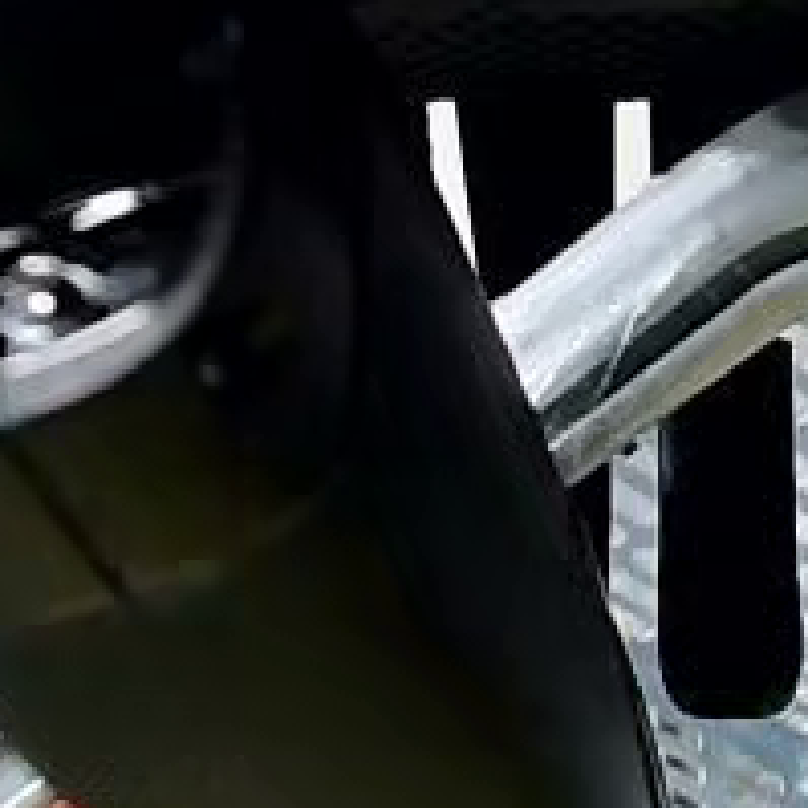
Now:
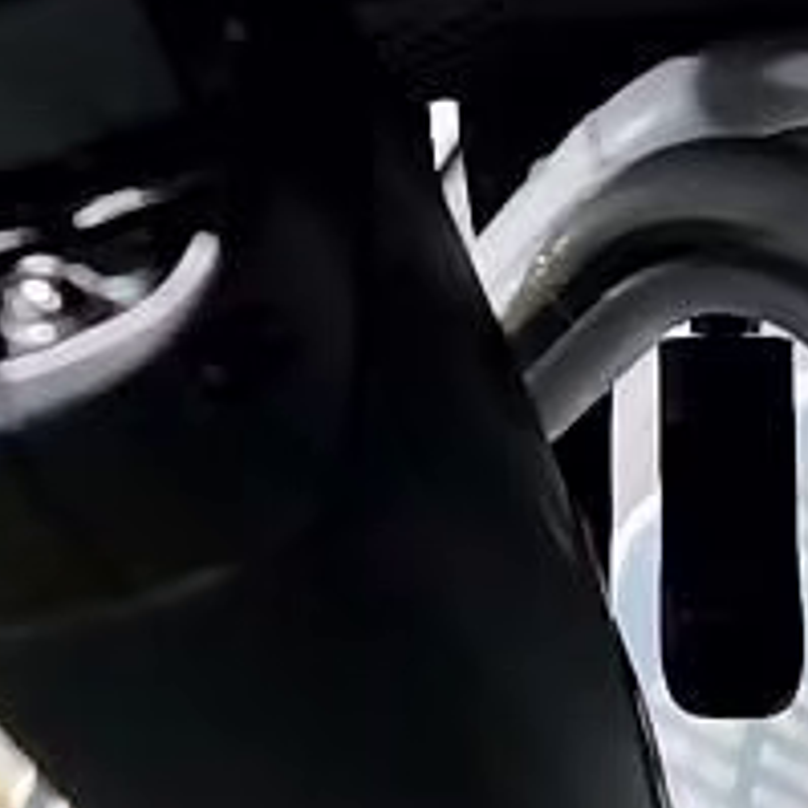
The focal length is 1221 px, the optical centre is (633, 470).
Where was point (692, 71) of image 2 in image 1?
moved
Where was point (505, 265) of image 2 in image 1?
moved
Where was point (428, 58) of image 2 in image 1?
on the gripper
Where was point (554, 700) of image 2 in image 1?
on the gripper
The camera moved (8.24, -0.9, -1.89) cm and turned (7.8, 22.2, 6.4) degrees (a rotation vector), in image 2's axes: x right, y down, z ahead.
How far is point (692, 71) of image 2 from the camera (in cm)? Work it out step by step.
Match in image 1: it moved, so can't triangulate
Estimated depth ~ 7.4 cm
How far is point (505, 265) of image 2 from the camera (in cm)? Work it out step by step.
Match in image 1: it moved, so can't triangulate
Estimated depth ~ 8.5 cm
